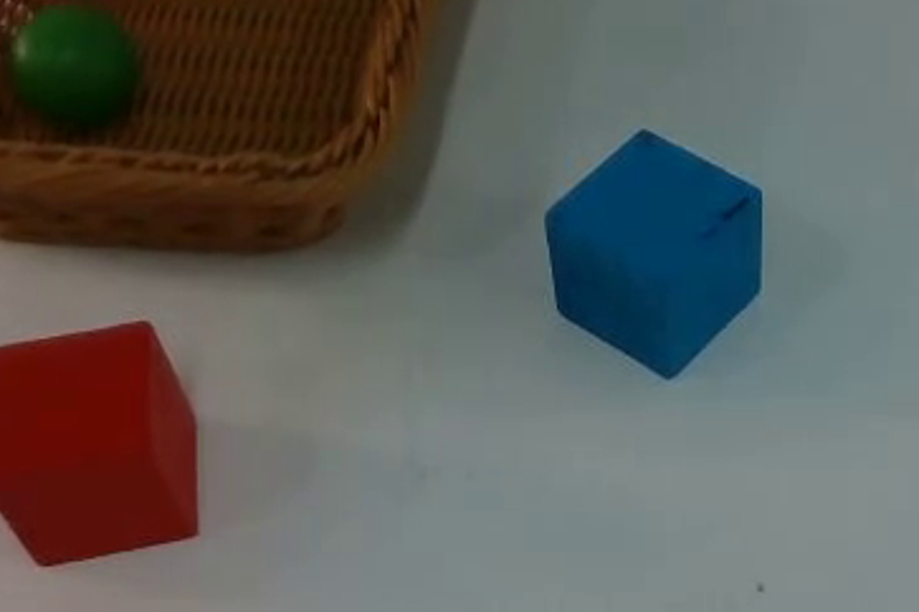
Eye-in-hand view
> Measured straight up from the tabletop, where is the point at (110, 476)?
41 mm
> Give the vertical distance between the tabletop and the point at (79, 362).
51 mm
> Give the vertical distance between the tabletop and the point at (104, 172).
66 mm
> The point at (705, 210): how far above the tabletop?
49 mm
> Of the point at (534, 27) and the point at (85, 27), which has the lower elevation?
The point at (534, 27)
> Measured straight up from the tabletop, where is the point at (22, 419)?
52 mm
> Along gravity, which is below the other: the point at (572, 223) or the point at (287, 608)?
The point at (287, 608)
